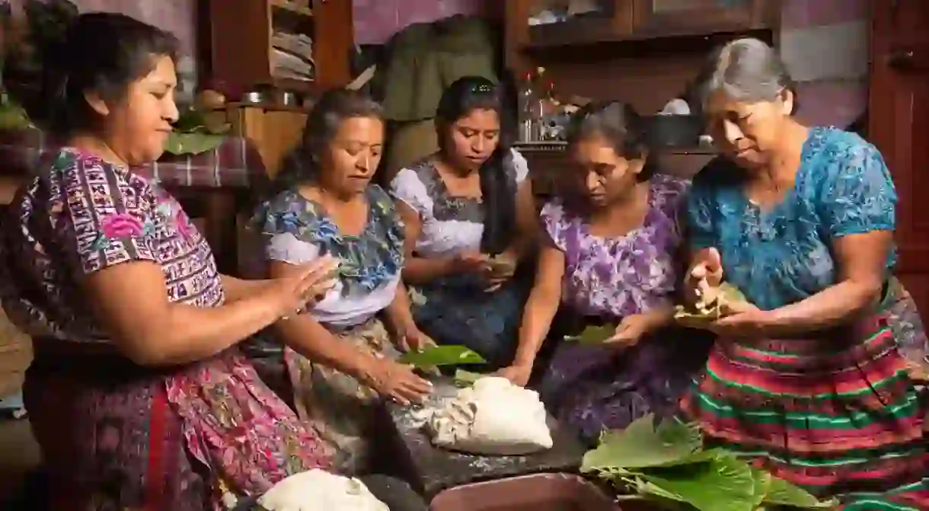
From this vantage point, how far off is the woman in blue floral blouse at 362,277? Answer in a sentence.
Seen from the camera, the woman in blue floral blouse at 362,277 lies at a depth of 3.31 m.

Distance of the woman with long black hair at 468,224 from the lens? Answer in a sentence.
The range from the camera to the woman with long black hair at 468,224 is 3.75 m.

Is the breadth of the woman with long black hair at 468,224 smaller than 0.8 m? Yes or no?
Yes

Depth of the woman in purple floral blouse at 609,281 from the viewer? Answer in a sentence.
Seen from the camera, the woman in purple floral blouse at 609,281 lies at a depth of 3.29 m.

